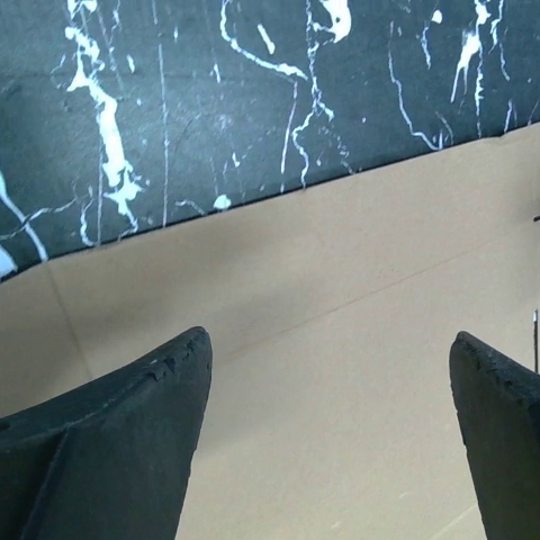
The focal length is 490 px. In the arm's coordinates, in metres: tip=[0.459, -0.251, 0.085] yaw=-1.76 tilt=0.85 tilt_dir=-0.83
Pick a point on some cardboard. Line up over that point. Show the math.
Cardboard: pixel (332, 278)
Where the gripper would land: (243, 288)
Gap right in the image ≈ 0.044 m
Gap up in the image ≈ -0.002 m
Image right, in the arm's axes = (cos(yaw), sin(yaw)) = (cos(-1.76), sin(-1.76)) = (-0.188, -0.982)
Image up, in the arm's axes = (-sin(yaw), cos(yaw)) = (0.982, -0.188)
Move = gap right · image right + gap up · image up = 0.044 · (-0.188, -0.982) + (-0.002) · (0.982, -0.188) = (-0.010, -0.043) m
New position = tip + move = (0.459, -0.251) + (-0.010, -0.043) = (0.449, -0.294) m
Length of the move = √((-0.010)² + (-0.043)²) = 0.044 m
Lined up before the move (within 0.02 m)? 0.044 ≥ 0.02, so no
